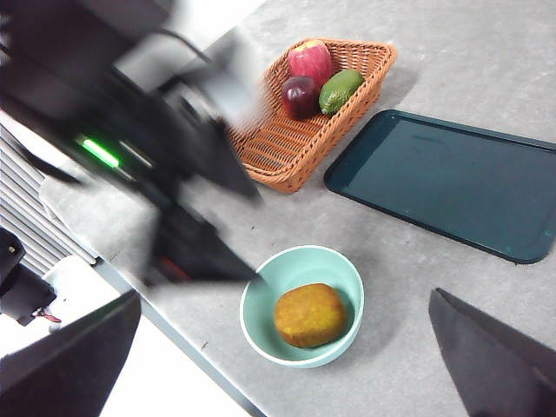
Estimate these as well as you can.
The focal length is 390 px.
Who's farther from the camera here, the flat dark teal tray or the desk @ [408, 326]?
The flat dark teal tray
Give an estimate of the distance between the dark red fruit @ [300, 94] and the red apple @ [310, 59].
7.1 cm
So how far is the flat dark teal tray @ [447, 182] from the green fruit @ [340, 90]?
19.6 cm
